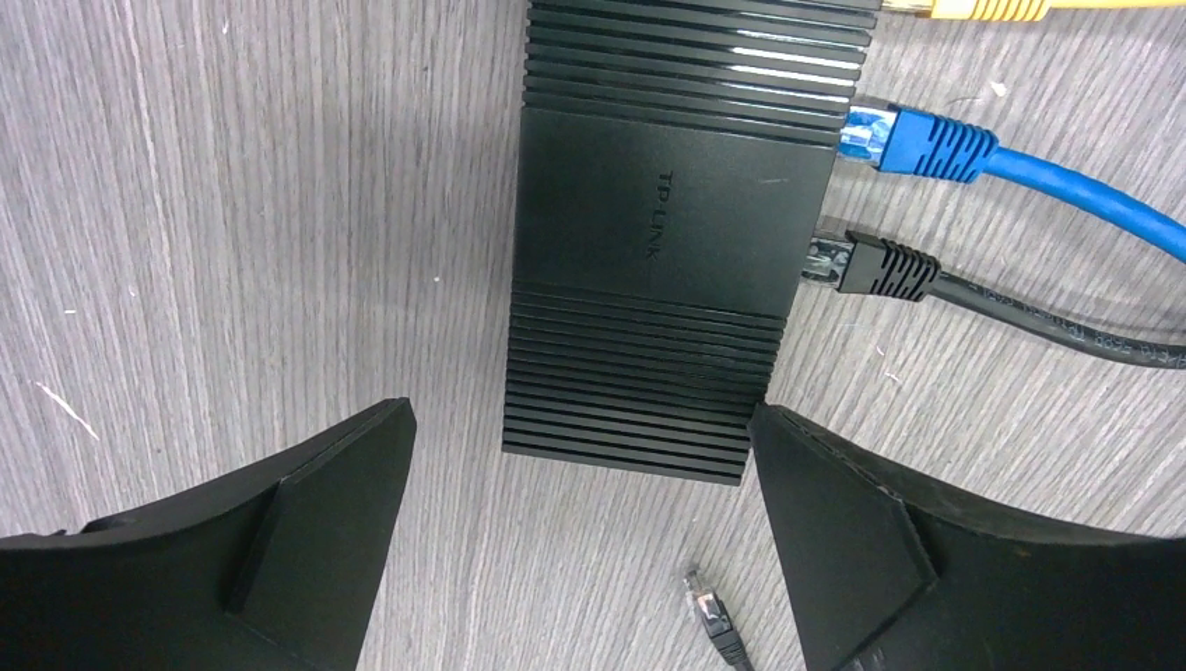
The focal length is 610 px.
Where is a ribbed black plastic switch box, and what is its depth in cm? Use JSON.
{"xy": [690, 91], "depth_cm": 11.8}
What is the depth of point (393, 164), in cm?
15.7
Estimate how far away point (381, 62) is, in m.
0.145
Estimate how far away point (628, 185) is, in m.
0.128
